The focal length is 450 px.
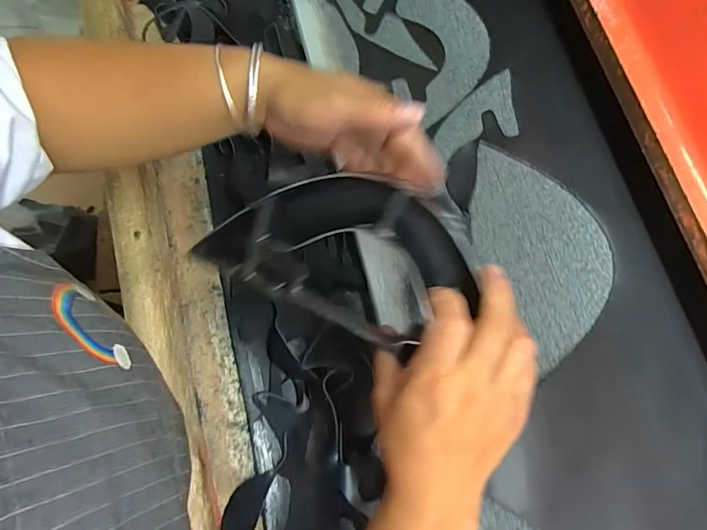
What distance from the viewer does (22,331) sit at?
224 mm

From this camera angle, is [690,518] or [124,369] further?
[690,518]

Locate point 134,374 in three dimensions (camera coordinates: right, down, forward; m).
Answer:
(-0.133, 0.066, 0.276)

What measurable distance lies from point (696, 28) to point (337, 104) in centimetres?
34.0

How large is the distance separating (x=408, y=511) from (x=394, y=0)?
54.9 cm

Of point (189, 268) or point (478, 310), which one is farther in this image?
point (189, 268)

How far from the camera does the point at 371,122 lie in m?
0.293

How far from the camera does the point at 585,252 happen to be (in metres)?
0.468

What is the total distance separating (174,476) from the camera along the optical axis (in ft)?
0.896

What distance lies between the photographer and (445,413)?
26.7cm

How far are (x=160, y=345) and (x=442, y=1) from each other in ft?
1.663

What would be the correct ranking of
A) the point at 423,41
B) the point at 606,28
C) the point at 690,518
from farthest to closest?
the point at 423,41, the point at 606,28, the point at 690,518

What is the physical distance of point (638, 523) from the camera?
0.405m

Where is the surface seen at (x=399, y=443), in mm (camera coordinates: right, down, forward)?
(28, 109, 276)

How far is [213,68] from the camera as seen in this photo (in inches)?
12.48

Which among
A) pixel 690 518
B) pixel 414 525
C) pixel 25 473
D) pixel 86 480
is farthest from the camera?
pixel 690 518

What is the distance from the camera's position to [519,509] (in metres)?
0.402

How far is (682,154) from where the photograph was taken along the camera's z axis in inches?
16.55

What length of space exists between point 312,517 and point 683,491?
0.340 m

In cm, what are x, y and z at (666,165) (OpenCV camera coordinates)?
(29.8, -9.5, 43.2)

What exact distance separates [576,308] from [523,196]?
12.8 centimetres

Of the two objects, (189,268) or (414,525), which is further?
(189,268)

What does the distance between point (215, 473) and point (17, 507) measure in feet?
0.826
